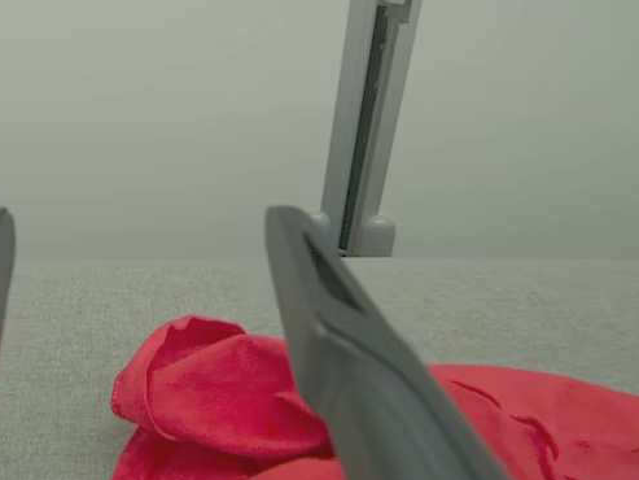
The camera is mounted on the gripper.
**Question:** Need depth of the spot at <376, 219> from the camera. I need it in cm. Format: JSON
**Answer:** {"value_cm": 81.6}

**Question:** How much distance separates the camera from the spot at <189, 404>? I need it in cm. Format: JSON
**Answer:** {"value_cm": 25.4}

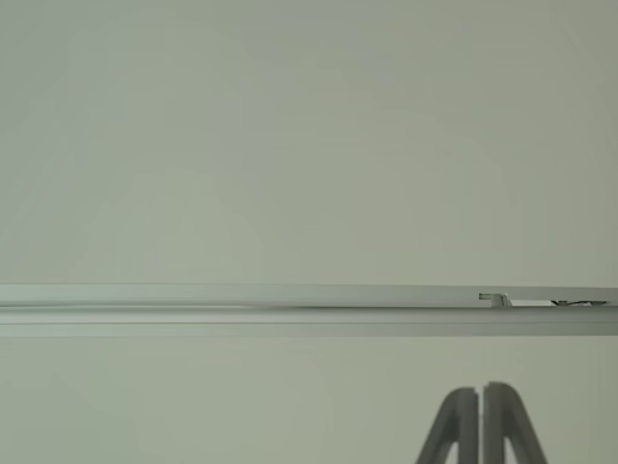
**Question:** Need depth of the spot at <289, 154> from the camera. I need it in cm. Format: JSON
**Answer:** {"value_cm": 71.9}

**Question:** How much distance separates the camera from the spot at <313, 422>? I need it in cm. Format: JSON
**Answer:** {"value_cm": 81.3}

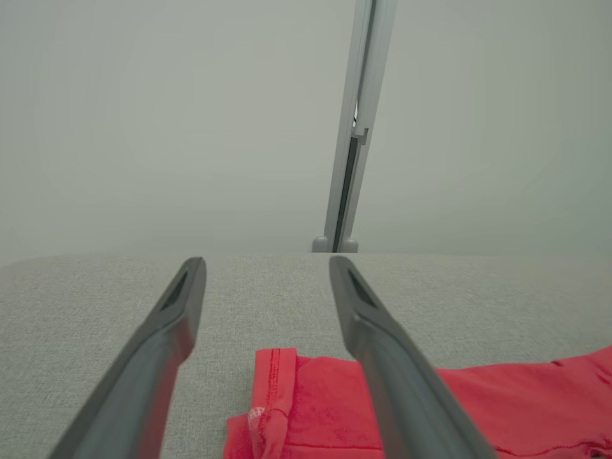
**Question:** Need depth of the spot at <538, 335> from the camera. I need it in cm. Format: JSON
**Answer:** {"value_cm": 32.7}

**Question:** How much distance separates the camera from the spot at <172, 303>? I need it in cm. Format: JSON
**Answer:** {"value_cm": 8.0}

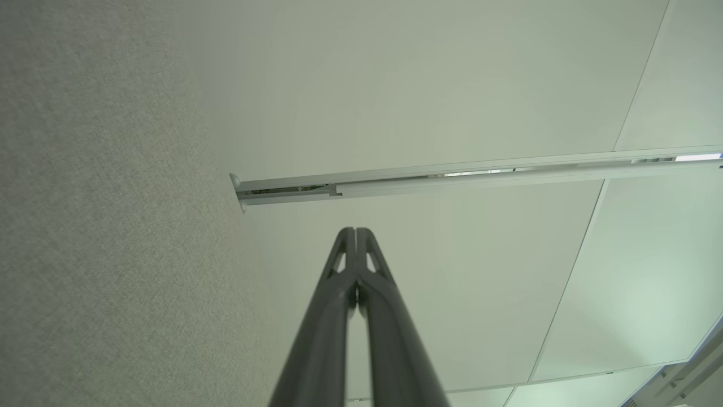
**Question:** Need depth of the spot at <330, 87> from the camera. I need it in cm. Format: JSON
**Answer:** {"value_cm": 62.0}

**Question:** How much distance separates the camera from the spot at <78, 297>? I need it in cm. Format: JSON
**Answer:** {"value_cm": 14.3}

